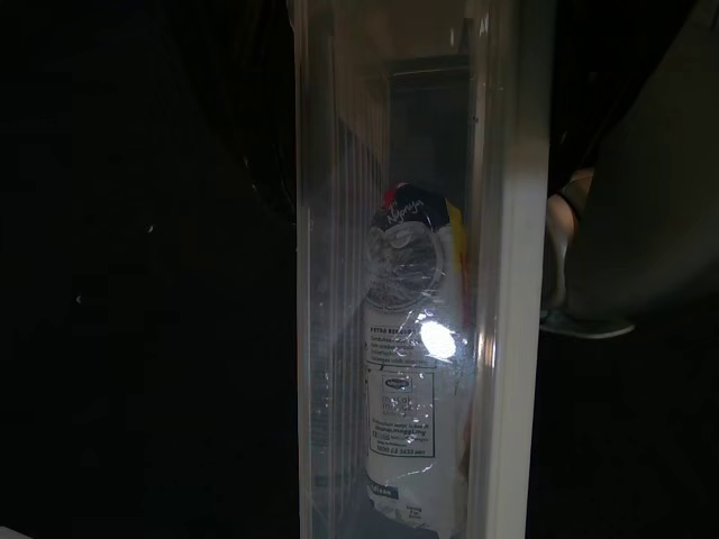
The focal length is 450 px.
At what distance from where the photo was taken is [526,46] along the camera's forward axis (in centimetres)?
8.0

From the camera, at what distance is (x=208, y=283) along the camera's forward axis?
1.683 ft

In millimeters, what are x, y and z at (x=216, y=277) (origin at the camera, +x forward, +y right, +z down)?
(512, -165, 3)

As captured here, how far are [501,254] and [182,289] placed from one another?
483mm

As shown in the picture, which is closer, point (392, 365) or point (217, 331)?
point (392, 365)

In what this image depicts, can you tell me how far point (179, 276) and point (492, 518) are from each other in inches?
18.72

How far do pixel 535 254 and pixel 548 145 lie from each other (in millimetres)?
22

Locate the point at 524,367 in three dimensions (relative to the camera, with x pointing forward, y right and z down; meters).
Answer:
(0.106, 0.039, 0.022)

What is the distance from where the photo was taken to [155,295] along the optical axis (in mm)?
520

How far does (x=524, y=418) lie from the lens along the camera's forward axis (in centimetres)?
11.0

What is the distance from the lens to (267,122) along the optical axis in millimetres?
83

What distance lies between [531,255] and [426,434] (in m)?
0.076

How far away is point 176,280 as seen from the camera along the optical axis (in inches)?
20.41

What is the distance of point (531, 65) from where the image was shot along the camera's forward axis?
8.1cm

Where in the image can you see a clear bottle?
[410,370]

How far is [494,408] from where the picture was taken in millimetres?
111
